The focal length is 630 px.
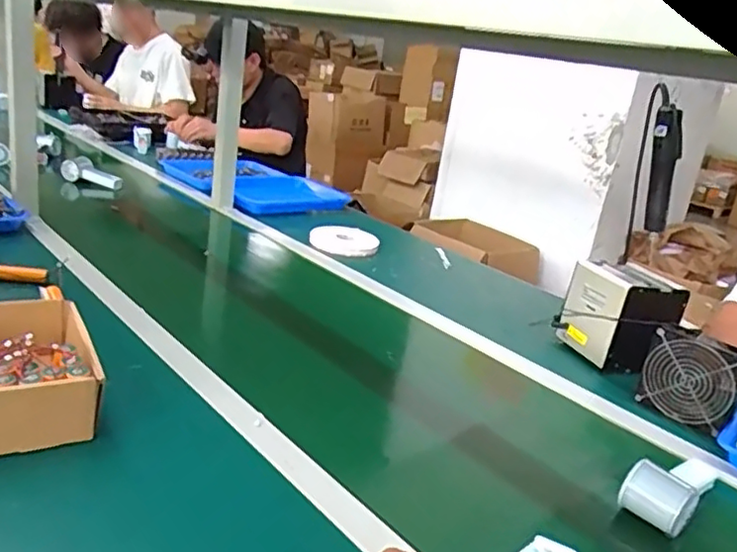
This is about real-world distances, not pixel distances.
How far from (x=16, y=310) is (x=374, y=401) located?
5.633ft

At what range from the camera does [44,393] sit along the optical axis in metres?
0.596

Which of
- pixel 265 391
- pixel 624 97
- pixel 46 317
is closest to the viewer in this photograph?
pixel 46 317

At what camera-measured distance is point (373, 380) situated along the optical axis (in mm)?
2292

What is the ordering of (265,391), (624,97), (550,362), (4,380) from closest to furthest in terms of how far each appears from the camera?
(4,380) < (550,362) < (265,391) < (624,97)

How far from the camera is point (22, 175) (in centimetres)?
125.0

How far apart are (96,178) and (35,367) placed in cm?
110.9

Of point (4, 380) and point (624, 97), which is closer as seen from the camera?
point (4, 380)

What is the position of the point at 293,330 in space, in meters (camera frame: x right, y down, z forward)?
(-0.235, 0.171, 1.977)

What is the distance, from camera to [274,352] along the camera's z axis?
2030mm

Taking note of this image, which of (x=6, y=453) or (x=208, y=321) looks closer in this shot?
(x=6, y=453)

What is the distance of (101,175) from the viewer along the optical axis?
1.565 m

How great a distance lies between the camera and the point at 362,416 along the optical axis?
7.757 feet

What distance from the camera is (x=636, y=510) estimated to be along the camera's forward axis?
64.8 centimetres

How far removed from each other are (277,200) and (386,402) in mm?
993

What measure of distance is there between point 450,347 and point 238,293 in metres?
0.747

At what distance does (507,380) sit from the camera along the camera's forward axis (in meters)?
1.930

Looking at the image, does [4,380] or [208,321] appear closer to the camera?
[4,380]

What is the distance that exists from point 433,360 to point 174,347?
140.5cm

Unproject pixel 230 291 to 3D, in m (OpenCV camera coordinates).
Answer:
(-0.370, 0.041, 1.704)

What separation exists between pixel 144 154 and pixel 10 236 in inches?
40.87

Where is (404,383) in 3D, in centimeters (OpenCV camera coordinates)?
(12.9, 38.8, 229.4)

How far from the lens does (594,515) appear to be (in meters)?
0.693
